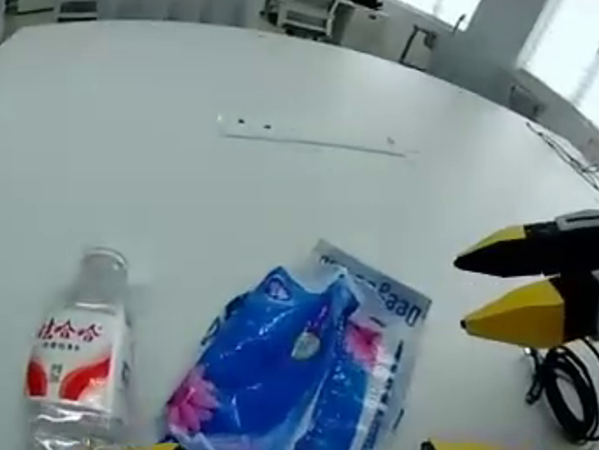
Depth estimate for the spot at pixel (468, 137), please. Measure in centimetres. Just the number.
73.2
Depth estimate for the spot at pixel (346, 210), please. Measure in centimetres. Just the number.
37.5
Depth estimate for the spot at pixel (485, 210), please. Measure in centimetres. Just the number.
49.3
